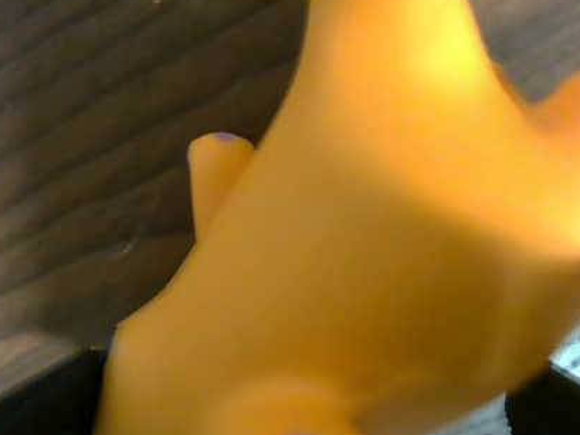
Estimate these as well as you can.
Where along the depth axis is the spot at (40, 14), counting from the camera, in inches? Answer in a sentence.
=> The spot at (40, 14) lies at roughly 4.8 inches from the camera.
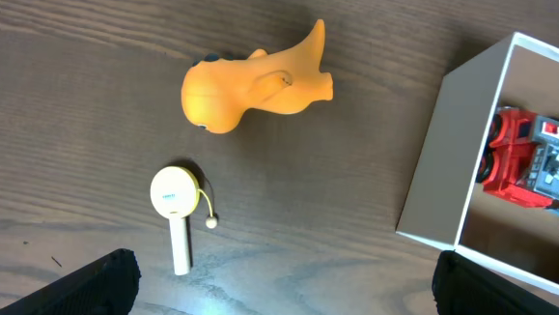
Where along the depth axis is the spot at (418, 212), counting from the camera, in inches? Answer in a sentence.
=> The spot at (418, 212) lies at roughly 11.6 inches from the camera.
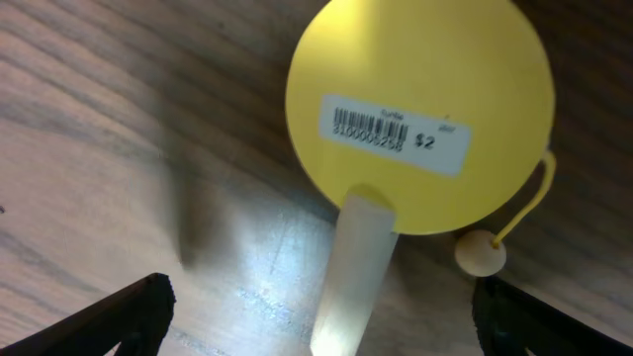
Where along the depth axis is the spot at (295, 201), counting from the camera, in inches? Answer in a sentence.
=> The spot at (295, 201) lies at roughly 3.6 inches from the camera.
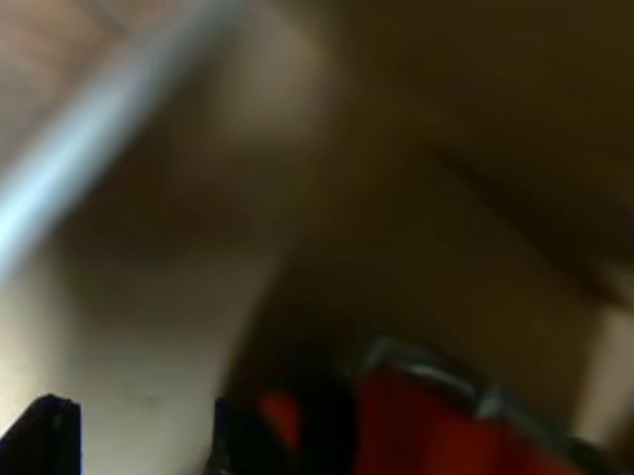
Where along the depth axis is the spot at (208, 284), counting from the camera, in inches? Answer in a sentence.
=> The spot at (208, 284) lies at roughly 5.9 inches from the camera.
